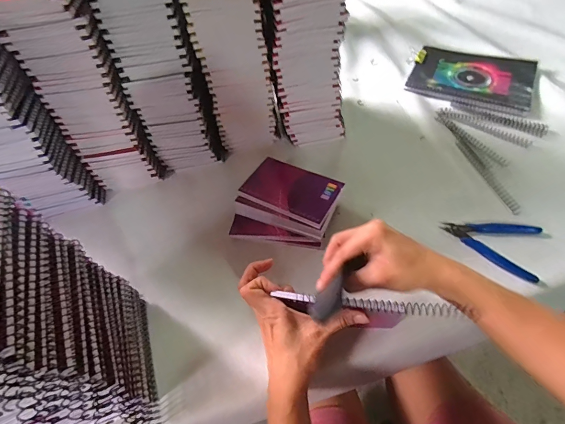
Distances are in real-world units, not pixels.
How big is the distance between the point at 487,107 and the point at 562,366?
0.459m

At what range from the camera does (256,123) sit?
556 mm

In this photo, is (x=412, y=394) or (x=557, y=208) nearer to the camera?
(x=557, y=208)

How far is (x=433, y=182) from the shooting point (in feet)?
1.733

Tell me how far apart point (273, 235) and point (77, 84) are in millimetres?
310

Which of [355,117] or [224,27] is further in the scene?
[355,117]

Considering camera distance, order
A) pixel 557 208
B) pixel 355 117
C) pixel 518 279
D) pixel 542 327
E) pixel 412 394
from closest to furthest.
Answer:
pixel 542 327 → pixel 518 279 → pixel 557 208 → pixel 412 394 → pixel 355 117

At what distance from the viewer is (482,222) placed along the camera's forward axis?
0.477 m

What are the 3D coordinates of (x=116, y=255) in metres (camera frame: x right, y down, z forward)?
(-0.231, 0.060, 0.496)

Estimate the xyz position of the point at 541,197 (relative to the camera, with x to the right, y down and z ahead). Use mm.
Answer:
(367, -20, 486)

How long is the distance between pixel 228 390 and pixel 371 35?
2.421 feet

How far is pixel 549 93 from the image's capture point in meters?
0.602

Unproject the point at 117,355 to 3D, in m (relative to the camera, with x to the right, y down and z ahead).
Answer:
(-0.150, 0.130, 0.325)

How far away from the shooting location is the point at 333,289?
309 mm

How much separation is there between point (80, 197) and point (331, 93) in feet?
1.319

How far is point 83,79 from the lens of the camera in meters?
0.433

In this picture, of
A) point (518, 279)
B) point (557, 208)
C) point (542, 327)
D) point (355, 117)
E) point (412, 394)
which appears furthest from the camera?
point (355, 117)

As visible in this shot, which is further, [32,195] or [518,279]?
[32,195]

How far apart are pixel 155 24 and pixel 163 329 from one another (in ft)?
1.181

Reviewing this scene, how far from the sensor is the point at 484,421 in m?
0.477

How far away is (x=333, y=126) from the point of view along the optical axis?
1.889ft

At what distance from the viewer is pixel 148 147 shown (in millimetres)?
539

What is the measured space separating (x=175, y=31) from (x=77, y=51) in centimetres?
11.1
